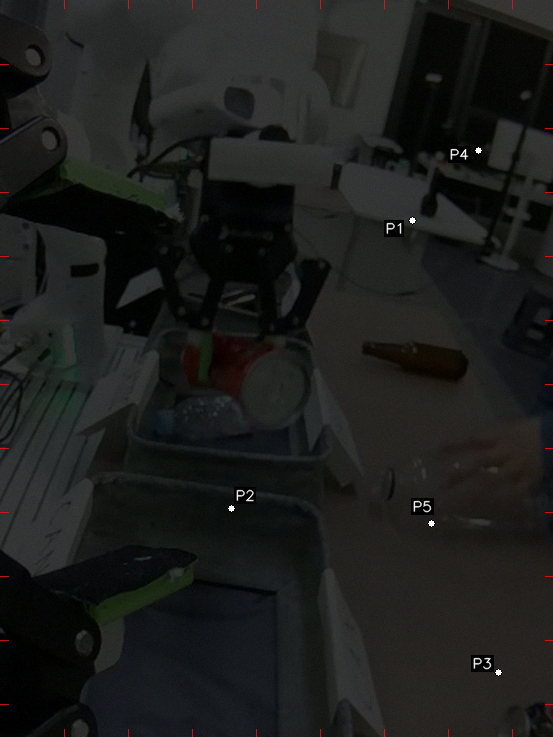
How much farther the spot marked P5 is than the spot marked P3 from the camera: 19 cm.
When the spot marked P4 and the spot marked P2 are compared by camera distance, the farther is the spot marked P4.
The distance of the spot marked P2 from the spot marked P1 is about 182 cm.
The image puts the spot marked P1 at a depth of 214 cm.
